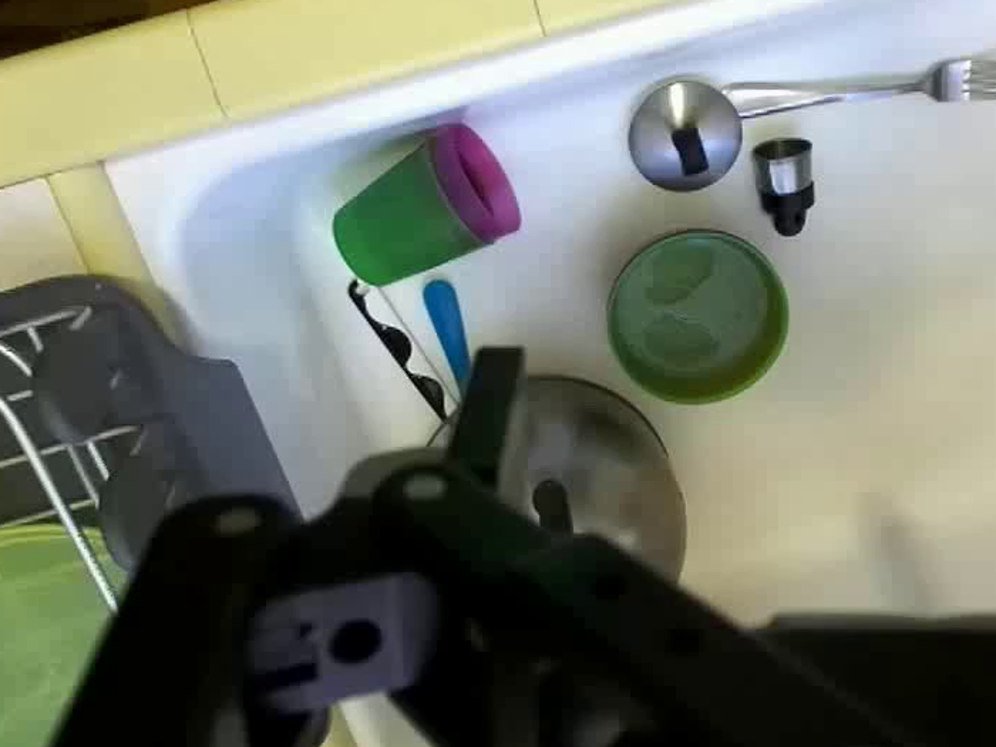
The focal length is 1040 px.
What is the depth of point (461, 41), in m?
0.477
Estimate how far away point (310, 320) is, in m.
0.664
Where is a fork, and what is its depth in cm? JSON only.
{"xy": [966, 80], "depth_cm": 66.6}
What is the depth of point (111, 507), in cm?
43.2
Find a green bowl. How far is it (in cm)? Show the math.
Pixel: (696, 318)
Endpoints: (606, 317), (788, 317)
Apparent size = 788 - 606 = 182 px
Real size: about 12.0 cm
Distance = focal length * real size / apparent size = 1040 * 12.0 / 182 = 68.6 cm
